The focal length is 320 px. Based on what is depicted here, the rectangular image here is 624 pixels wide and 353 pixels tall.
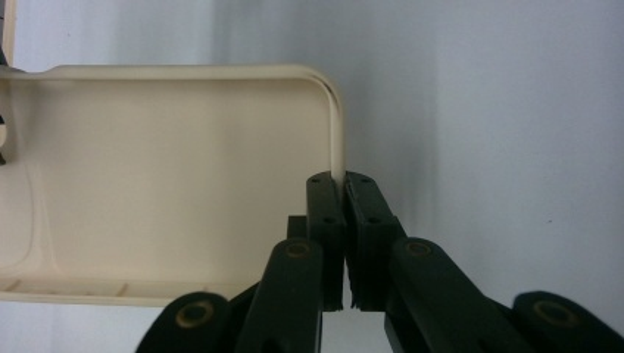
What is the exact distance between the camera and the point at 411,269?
6.4cm

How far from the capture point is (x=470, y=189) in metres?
0.135

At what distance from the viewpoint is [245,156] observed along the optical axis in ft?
0.370

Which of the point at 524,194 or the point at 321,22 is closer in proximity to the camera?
the point at 524,194

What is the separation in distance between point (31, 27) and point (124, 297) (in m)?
0.368

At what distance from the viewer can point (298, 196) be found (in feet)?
0.380

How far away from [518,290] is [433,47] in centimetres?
10.9

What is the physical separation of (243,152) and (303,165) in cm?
2.2

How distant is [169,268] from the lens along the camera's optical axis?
0.127 meters

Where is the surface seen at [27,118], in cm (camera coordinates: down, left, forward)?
(-2.3, 11.3, 12.6)

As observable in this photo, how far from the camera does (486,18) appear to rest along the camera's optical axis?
0.444 feet

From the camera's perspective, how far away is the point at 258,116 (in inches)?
4.18

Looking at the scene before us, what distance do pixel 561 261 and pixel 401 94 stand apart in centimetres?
9.3

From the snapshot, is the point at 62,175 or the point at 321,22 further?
the point at 321,22

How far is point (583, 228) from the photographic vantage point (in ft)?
0.382

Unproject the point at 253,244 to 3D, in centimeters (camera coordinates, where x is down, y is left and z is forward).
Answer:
(2.5, 2.2, 12.0)

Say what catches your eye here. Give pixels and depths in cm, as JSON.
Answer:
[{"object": "beige bin", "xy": [169, 177], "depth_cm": 12.0}]

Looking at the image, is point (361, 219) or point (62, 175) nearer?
point (361, 219)
